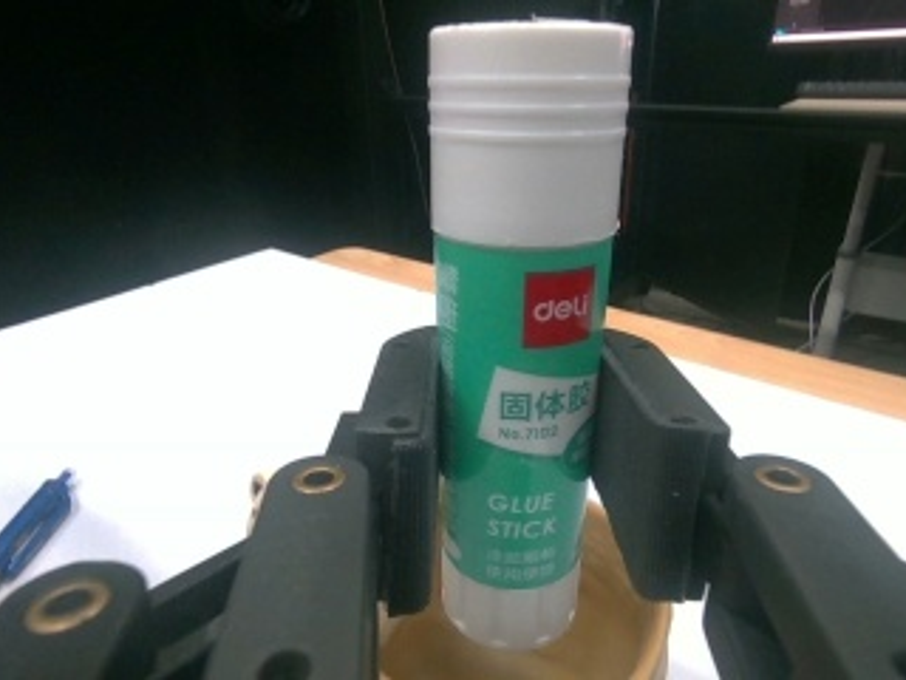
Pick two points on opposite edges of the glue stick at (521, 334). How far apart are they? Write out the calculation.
Real span ≈ 2.3 cm
Opposite edges: (440, 334), (601, 334)
Apparent span = 601 - 440 = 161 px
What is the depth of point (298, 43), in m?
1.213
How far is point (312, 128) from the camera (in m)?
1.287
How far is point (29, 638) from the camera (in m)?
0.050
